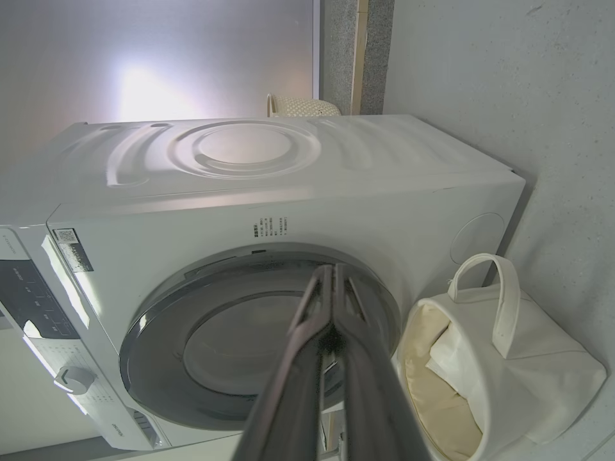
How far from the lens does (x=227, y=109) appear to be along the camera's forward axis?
1.096m

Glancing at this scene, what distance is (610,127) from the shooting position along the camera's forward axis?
354 mm

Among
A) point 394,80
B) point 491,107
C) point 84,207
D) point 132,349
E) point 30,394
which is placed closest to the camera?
point 84,207

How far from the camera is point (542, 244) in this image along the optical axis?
0.463 meters

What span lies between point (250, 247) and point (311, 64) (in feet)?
2.909

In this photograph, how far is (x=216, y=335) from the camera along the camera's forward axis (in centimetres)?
54.1

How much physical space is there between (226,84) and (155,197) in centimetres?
80.1

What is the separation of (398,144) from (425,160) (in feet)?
0.264

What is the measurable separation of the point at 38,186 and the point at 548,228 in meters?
0.717

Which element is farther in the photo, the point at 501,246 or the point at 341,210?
the point at 501,246

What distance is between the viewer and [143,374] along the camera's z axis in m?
0.503

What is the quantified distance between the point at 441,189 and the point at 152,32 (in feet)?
3.246

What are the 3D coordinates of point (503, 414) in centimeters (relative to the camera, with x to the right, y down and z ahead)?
(24.0, 22.7, 36.2)

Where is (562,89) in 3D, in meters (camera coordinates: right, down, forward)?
(0.362, -0.201, 0.408)

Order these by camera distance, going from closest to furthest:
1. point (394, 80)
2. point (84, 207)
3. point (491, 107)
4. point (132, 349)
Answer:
point (84, 207)
point (132, 349)
point (491, 107)
point (394, 80)

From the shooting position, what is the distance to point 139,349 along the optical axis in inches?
18.22

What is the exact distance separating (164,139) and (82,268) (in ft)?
0.865

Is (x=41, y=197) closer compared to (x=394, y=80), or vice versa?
(x=41, y=197)

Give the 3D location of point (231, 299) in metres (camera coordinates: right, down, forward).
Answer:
(-0.110, 0.101, 0.470)

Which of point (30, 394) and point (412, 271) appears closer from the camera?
point (412, 271)

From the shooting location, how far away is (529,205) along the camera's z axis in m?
0.480

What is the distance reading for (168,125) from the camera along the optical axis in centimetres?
62.1

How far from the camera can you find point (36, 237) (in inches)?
13.97
